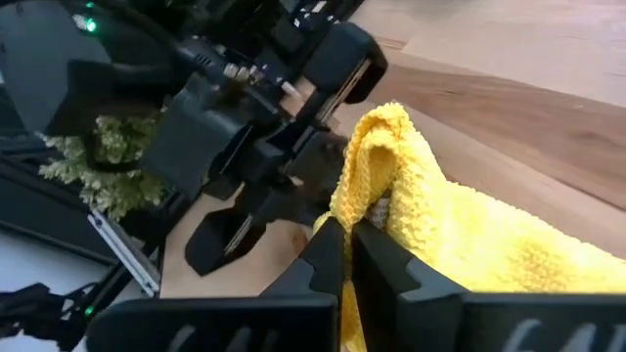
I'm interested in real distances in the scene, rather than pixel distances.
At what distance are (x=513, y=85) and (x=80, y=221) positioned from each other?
22.00 inches

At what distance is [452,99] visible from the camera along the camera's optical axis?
0.731 ft

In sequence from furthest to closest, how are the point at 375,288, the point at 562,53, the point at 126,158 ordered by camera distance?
the point at 126,158
the point at 562,53
the point at 375,288

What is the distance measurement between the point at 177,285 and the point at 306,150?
291 mm

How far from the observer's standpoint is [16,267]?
1.507 feet

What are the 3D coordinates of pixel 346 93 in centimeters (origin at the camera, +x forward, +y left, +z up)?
(19.3, -1.8, 5.1)

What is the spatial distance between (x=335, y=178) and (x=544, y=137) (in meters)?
0.12

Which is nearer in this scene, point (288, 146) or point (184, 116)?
point (184, 116)

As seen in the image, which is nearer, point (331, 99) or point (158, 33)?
point (158, 33)

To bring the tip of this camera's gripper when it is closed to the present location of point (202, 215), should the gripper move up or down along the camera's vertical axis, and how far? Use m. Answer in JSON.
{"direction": "down", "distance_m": 0.035}

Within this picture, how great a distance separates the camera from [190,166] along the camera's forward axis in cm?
15.9

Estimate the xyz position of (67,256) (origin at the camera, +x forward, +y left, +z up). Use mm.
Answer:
(484, 386, -124)

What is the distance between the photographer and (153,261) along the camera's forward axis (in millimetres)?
462

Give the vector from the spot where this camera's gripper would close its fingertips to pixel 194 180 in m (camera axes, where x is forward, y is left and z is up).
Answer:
(0.052, 0.073, 0.017)

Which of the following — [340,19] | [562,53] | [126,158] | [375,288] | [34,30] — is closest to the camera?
[375,288]

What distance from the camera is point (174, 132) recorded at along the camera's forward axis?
0.16 m

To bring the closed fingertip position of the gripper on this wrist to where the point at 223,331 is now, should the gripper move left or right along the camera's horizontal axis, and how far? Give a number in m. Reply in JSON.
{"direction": "left", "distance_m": 0.021}

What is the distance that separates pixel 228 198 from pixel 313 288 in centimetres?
36.2

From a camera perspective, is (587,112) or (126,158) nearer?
(587,112)

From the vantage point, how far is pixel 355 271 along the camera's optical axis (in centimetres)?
8.9

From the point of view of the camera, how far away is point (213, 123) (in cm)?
15.2

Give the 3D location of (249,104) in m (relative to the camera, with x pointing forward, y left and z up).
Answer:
(0.162, 0.034, 0.037)

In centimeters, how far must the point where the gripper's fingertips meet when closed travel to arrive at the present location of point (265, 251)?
19.1

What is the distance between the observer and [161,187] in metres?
0.30

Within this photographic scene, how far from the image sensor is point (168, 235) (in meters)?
0.50

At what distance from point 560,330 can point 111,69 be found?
0.580ft
